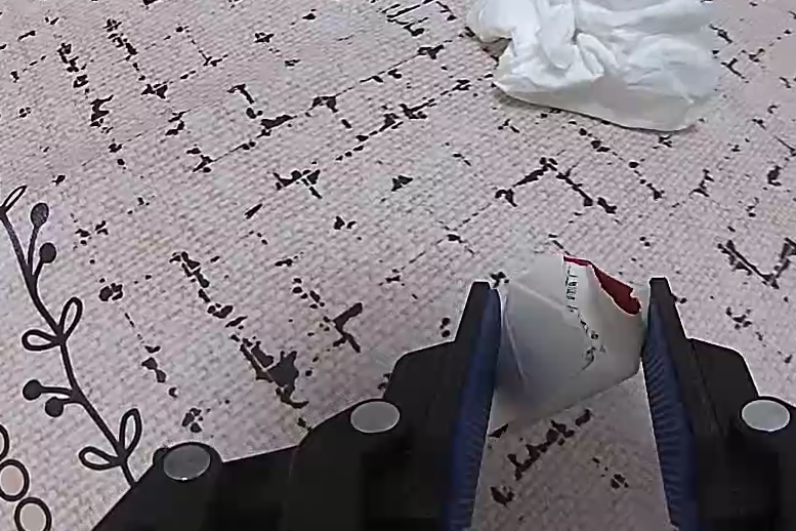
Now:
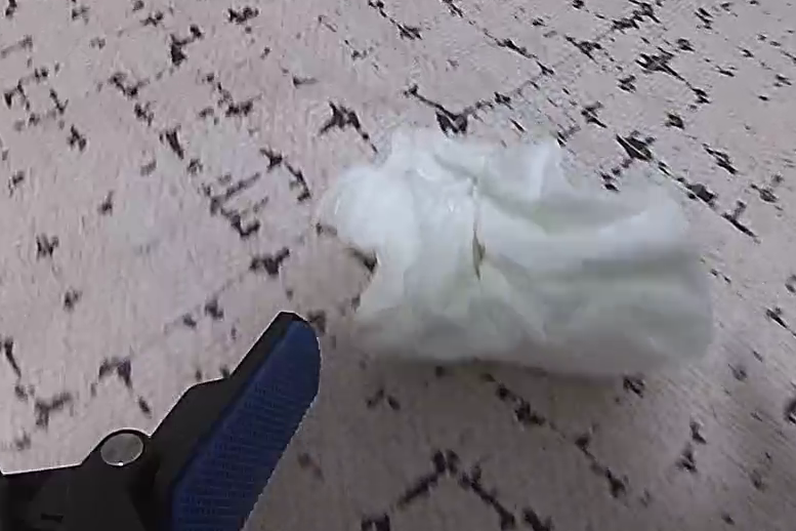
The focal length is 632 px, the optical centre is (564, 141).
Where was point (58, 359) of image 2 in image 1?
[282, 95]
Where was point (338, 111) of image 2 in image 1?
out of view
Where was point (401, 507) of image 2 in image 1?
[520, 186]
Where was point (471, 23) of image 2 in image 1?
out of view
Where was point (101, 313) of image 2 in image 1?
[316, 70]
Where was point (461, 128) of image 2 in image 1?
out of view
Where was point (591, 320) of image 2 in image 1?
[644, 58]
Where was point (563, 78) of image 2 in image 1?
out of view
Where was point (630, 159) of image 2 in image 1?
hidden
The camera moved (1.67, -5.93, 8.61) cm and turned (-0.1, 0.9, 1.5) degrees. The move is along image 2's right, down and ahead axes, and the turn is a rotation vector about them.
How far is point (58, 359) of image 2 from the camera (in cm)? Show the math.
Match in image 1: (282, 95)
Lens distortion: too large to triangulate
Estimated depth ≈ 9.8 cm
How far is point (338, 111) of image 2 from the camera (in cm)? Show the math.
Match in image 1: out of view, so can't triangulate
Estimated depth ≈ 16.9 cm
